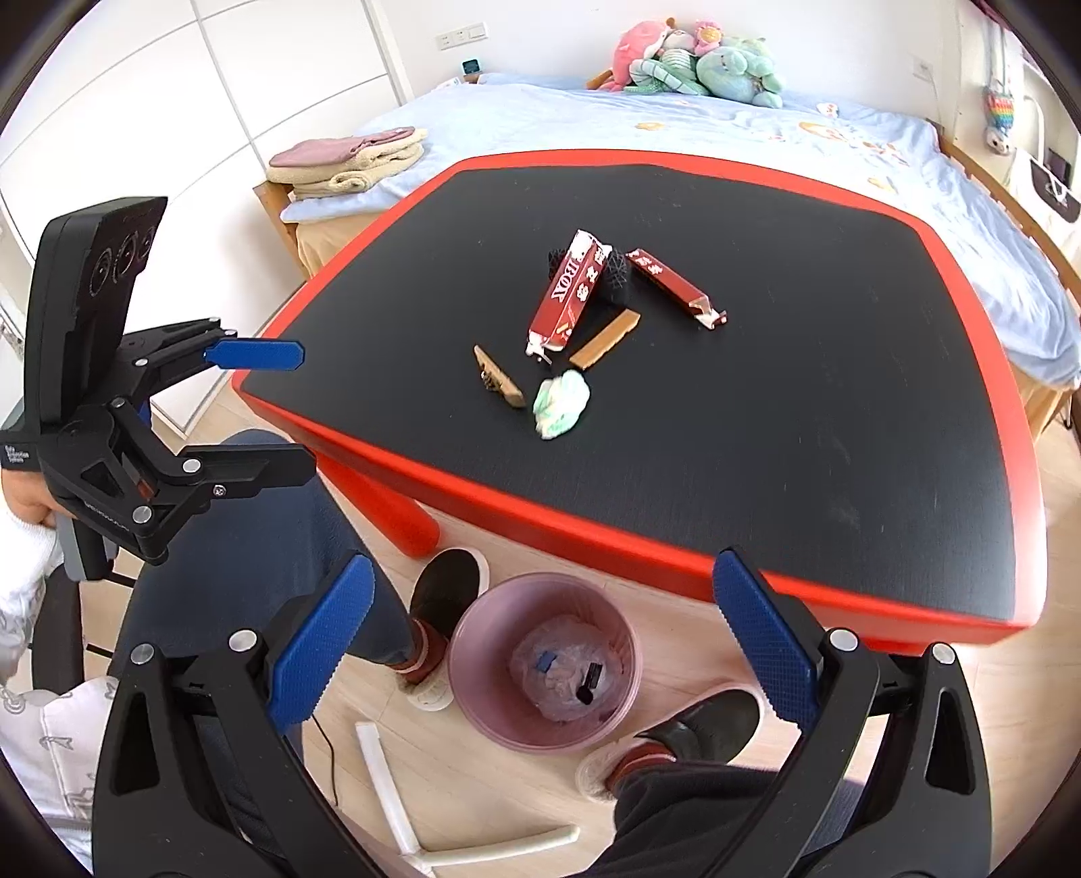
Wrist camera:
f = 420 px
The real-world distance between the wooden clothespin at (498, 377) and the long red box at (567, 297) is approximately 67 millimeters.
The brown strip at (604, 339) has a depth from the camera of 259 millimeters.
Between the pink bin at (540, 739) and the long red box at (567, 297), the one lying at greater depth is the pink bin.
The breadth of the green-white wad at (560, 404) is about 34 millimeters.
